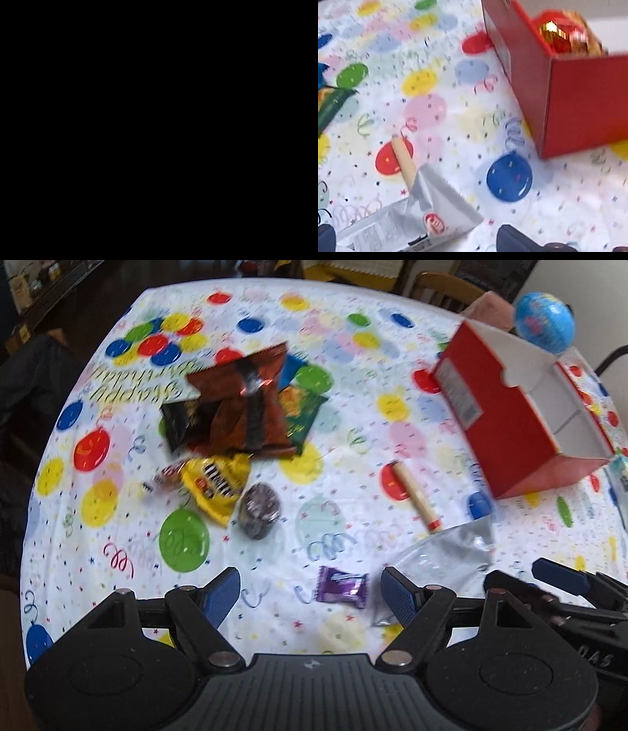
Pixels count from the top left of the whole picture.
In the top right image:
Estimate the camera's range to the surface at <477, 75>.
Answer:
14.0 in
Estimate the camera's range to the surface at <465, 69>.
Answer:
14.3 in
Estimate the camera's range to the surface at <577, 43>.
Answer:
11.3 in
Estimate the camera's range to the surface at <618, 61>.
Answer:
7.7 in
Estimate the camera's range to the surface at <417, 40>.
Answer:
16.6 in
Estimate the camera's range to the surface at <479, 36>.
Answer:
16.1 in
